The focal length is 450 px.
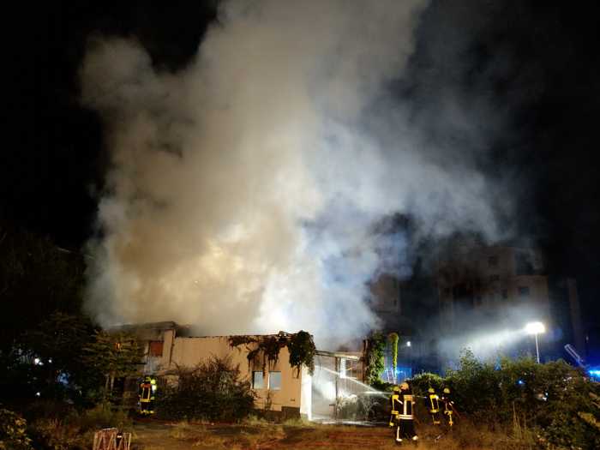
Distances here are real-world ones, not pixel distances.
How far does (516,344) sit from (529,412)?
34184 mm

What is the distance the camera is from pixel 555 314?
1690 inches

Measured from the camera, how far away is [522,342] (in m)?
41.7

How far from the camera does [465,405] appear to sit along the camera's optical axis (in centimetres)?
1261

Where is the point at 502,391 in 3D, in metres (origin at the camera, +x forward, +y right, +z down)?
(11.76, 5.24, 4.30)

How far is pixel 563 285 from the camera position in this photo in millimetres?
43344

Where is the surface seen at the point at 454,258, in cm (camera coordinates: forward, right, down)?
(5184, 1763, 381)

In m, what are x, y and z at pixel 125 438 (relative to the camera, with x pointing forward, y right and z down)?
(8.80, -3.38, 4.13)

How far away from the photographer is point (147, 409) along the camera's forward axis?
1527 cm

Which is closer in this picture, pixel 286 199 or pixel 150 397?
pixel 150 397

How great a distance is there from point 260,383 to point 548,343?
33.3 meters

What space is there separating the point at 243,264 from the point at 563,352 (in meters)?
32.7

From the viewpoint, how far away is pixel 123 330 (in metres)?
23.5

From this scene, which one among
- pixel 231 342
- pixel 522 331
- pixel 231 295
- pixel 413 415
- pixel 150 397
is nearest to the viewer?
pixel 413 415

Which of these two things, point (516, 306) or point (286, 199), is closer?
point (286, 199)

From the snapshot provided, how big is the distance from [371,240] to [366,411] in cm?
1298

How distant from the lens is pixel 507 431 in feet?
36.8

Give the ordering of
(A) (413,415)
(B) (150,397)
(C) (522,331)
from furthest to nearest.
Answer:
(C) (522,331) → (B) (150,397) → (A) (413,415)

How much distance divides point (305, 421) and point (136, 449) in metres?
7.11

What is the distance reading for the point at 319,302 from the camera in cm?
2359

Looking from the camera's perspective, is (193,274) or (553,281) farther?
(553,281)

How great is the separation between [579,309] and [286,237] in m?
32.8

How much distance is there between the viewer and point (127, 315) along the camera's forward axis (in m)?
25.5
